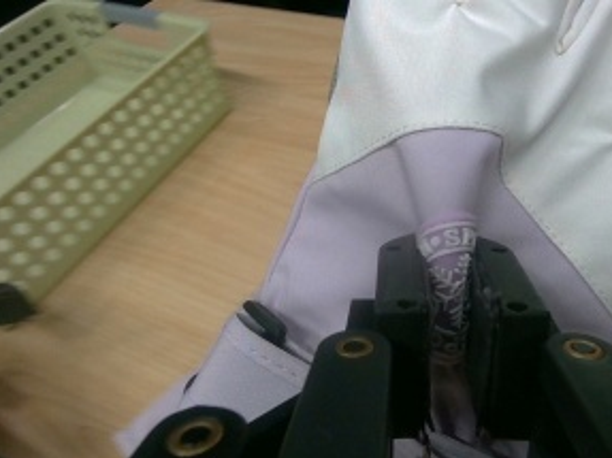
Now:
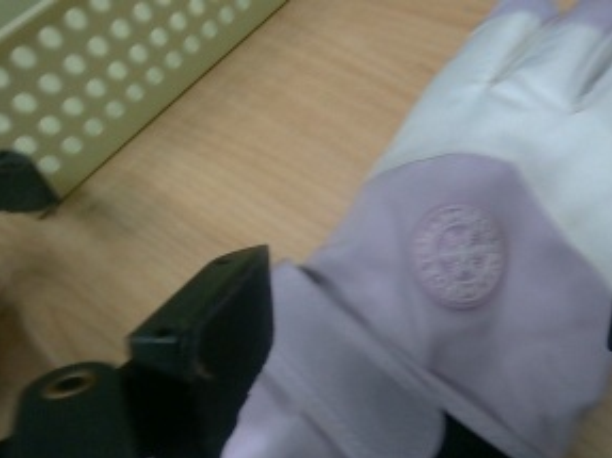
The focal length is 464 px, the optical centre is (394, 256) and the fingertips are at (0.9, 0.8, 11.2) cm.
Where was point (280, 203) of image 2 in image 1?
[203, 293]
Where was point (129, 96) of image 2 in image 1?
[79, 228]
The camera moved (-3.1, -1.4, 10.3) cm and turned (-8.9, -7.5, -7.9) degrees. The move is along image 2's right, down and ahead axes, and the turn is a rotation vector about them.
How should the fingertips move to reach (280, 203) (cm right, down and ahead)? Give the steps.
Match in image 1: (203, 293)
Lens distortion: small
Corrected for the turn = (203, 293) rotated by (8.9, 7.5, 7.9) degrees = (272, 199)
Disparity in x = 272 - 280 = -8 px, too small to triangulate
Depth ~ 23.7 cm
Right of the camera = (x - centre x) * depth / focal length = (280 - 394) * 23.7 / 464 = -5.8 cm
Down from the camera = (y - centre y) * depth / focal length = (203 - 256) * 23.7 / 464 = -2.7 cm
Offset = (right, down, depth) - fingertips = (-5.8, -2.7, 23.7) - (0.9, 0.8, 11.2) = (-6.7, -3.5, 12.5) cm
If I closed now, would that point be between the fingertips? no
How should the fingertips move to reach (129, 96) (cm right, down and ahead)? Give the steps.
Match in image 1: (79, 228)
Lens distortion: small
Corrected for the turn = (79, 228) rotated by (8.9, 7.5, 7.9) degrees = (165, 122)
Disparity in x = 165 - 129 = 36 px
Pixels from centre = 165 - 394 = -229 px
Depth = (focal length * move right - pixels from centre * move ahead) / disparity = (464 * (-3.1) - (-229) * 10.3) / 36 = (-1438.4 - (-2358.7)) / 36 = 920.3 / 36 = 25.6 cm
Right of the camera ~ -14.8 cm
Down from the camera ~ -8.9 cm
Offset = (right, down, depth) - fingertips = (-14.8, -8.9, 25.6) - (0.9, 0.8, 11.2) = (-15.7, -9.7, 14.4) cm
If I closed now, would that point be between the fingertips? no
